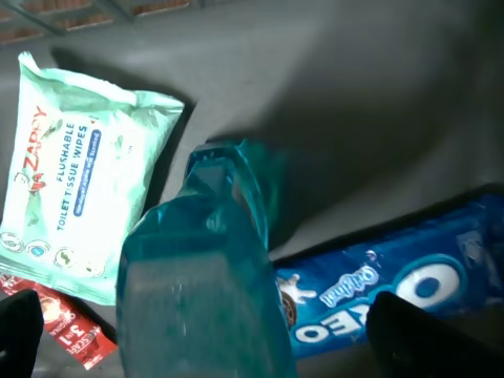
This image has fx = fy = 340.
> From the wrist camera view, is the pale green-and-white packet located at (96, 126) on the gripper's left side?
yep
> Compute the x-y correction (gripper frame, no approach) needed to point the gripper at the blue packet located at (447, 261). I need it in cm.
right by 12.4 cm / down by 3.5 cm
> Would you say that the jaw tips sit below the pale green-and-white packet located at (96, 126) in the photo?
yep
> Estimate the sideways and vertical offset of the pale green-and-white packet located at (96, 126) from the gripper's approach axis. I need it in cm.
left by 5.2 cm / up by 2.6 cm
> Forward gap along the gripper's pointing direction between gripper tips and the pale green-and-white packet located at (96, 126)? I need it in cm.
about 9.3 cm
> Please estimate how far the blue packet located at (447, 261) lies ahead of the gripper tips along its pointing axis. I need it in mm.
about 66 mm
